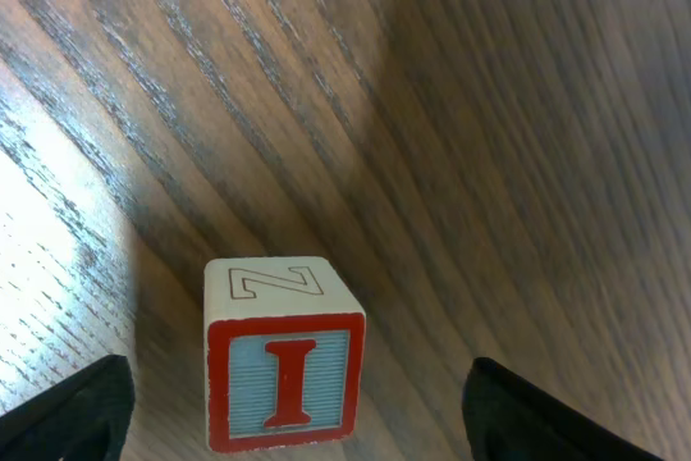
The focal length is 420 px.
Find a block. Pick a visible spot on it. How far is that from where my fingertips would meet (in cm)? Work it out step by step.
Where the fingertips would meet: pixel (291, 377), depth ~ 9.5 cm
Block: pixel (284, 315), depth ~ 7.6 cm
Forward = object depth - fingertip depth = 7.6 - 9.5 = -1.9 cm
Right of the fingertips ~ -0.1 cm
Down from the fingertips ~ -1.8 cm
Total distance = sqrt(forward**2 + right**2 + down**2) = sqrt((-1.9)**2 + (-0.1)**2 + (-1.8)**2) = 2.6 cm
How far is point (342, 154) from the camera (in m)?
0.100
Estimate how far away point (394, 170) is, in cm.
10.4
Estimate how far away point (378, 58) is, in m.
0.095
